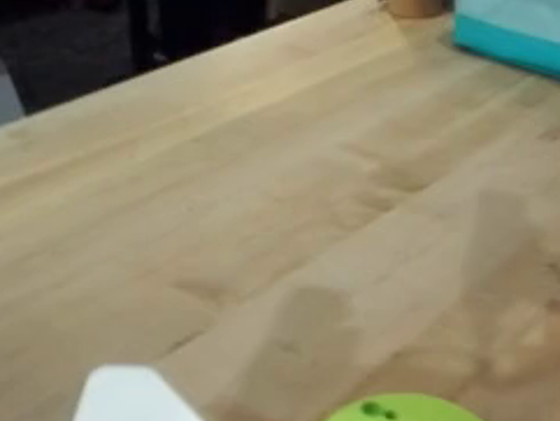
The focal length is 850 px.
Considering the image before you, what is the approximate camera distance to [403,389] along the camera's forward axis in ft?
1.330

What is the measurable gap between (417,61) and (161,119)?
24.5cm

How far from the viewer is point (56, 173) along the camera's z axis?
59.0cm

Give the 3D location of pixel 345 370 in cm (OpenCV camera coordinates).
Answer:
(3.2, 8.0, 41.4)

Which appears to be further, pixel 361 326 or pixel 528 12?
pixel 528 12

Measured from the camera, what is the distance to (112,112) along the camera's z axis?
672 mm

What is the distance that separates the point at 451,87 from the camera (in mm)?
712

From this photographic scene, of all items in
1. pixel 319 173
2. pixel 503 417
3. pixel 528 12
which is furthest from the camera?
pixel 528 12

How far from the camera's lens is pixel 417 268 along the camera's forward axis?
48.9 centimetres

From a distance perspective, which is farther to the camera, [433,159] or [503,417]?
[433,159]

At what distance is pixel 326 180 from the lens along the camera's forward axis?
0.579 meters

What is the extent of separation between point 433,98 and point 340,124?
0.092 meters

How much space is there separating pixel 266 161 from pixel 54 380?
0.246m

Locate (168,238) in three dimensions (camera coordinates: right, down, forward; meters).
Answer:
(-0.068, 0.017, 0.518)

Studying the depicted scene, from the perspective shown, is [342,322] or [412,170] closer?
[342,322]

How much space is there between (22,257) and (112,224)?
0.193 feet

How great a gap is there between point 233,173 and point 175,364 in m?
0.196

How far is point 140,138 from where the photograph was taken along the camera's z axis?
24.93 inches

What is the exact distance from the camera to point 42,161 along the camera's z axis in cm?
60.7

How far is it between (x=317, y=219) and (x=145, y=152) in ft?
0.499

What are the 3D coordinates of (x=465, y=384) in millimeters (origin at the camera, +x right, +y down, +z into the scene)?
(91, 85, 407)

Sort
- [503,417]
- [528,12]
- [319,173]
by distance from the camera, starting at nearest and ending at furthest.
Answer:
1. [503,417]
2. [319,173]
3. [528,12]

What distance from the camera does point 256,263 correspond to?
1.614 ft
